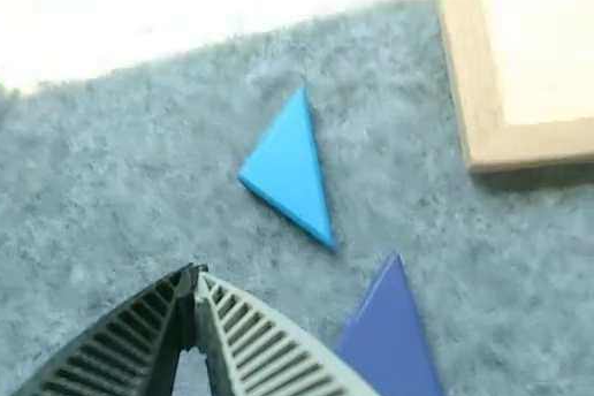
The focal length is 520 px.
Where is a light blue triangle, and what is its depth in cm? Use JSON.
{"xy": [294, 168], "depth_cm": 14.9}
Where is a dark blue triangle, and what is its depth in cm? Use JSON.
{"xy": [393, 351], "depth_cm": 13.4}
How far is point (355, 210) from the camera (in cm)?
15.2
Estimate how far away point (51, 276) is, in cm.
17.3
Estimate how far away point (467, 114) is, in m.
0.142
